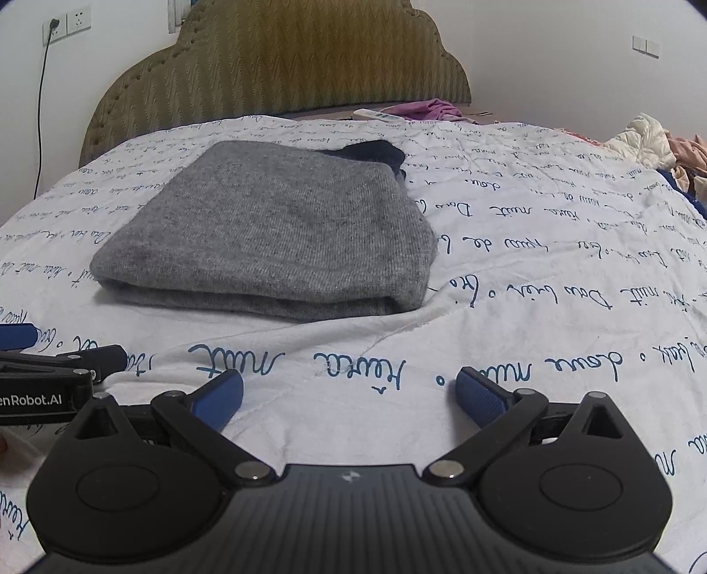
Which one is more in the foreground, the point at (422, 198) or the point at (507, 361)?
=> point at (507, 361)
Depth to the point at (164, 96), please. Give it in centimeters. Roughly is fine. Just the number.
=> 80
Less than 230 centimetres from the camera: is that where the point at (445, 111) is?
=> yes
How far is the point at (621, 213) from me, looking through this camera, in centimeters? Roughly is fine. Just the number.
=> 32
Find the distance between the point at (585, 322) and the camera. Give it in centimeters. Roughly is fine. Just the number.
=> 17
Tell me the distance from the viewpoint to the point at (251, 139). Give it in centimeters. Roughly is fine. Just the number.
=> 56
